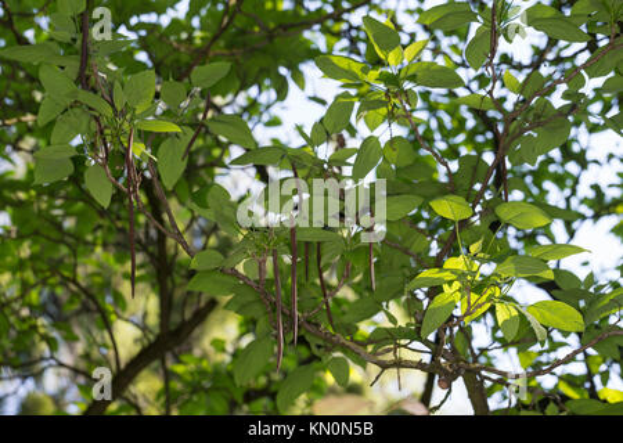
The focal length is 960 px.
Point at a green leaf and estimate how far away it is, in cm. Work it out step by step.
Position in the image: (554, 251)
Endpoints: (529, 252), (587, 251)
Size in pixels = sqrt((587 - 529)^2 + (252 - 251)^2) = 58 px
Physical size ≈ 10.1 cm
Depth = focal length * physical size / size in pixels = 960 * 10.1 / 58 = 167.2 cm
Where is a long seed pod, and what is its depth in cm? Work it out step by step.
Position in the image: (295, 258)
Endpoints: (295, 165), (295, 345)
Size in pixels = 345 - 165 = 180 px
Physical size ≈ 30.9 cm
Depth = focal length * physical size / size in pixels = 960 * 30.9 / 180 = 164.8 cm
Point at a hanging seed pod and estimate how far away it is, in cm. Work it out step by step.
Position in the image: (130, 206)
Endpoints: (130, 129), (133, 296)
Size in pixels = sqrt((133 - 130)^2 + (296 - 129)^2) = 167 px
Physical size ≈ 28.9 cm
Depth = focal length * physical size / size in pixels = 960 * 28.9 / 167 = 166.1 cm
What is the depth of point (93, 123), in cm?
180.7
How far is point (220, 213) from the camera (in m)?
1.760
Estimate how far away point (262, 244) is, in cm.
177.2
